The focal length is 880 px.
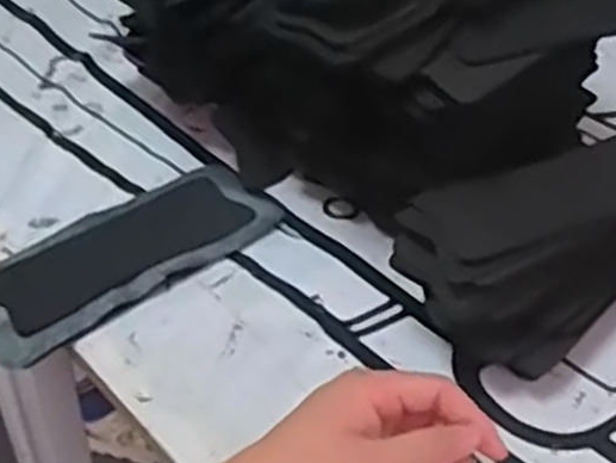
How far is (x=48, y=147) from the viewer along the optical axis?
754mm

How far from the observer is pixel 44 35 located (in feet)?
3.003

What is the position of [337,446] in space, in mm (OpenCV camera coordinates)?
(15, 110, 443)

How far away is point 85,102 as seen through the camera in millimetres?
819

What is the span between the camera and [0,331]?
22.96 inches

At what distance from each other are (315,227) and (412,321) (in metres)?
0.128

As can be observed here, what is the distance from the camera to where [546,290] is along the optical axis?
534 mm

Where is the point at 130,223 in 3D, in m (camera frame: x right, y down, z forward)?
(-0.133, -0.005, 0.669)

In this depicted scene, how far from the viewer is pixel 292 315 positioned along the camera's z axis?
0.604 m

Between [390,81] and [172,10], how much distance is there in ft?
0.695

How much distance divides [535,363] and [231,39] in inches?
12.58

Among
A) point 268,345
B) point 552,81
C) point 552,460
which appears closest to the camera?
point 552,460

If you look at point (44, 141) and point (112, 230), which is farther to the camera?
point (44, 141)

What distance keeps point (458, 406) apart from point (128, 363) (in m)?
0.223

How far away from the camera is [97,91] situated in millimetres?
833

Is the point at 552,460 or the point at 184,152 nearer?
the point at 552,460

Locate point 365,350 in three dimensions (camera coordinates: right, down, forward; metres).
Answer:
(0.039, 0.080, 0.591)

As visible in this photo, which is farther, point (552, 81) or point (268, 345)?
point (552, 81)

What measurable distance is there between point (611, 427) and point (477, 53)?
25.4 centimetres

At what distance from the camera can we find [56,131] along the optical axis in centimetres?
77.4

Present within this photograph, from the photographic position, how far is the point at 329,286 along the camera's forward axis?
626 millimetres

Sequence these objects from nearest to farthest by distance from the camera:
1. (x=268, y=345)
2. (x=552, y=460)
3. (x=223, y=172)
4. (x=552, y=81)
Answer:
(x=552, y=460), (x=268, y=345), (x=552, y=81), (x=223, y=172)

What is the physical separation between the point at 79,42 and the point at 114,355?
17.32 inches
